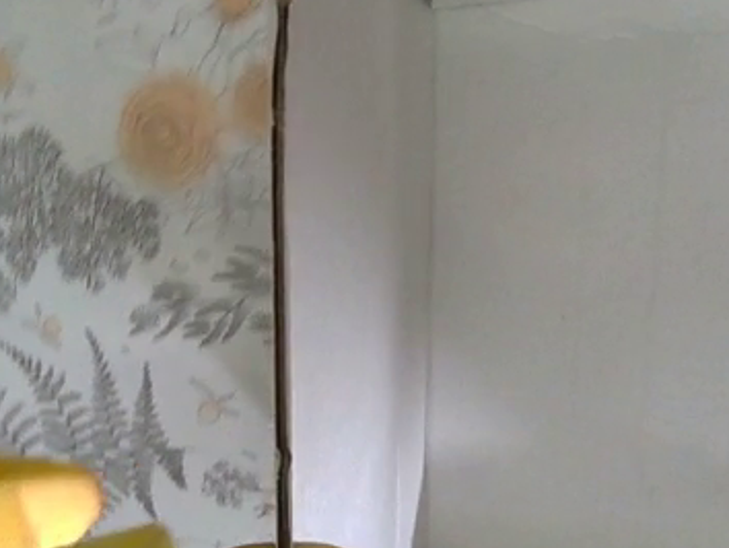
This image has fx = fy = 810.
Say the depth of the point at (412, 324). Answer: 24.8 centimetres
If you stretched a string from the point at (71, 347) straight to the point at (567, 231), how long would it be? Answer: 19.0 centimetres
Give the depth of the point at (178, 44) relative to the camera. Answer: 28.5 centimetres
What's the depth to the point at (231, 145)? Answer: 28.5 centimetres
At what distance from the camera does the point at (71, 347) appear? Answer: 30.8 centimetres
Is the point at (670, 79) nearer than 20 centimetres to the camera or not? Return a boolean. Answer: false
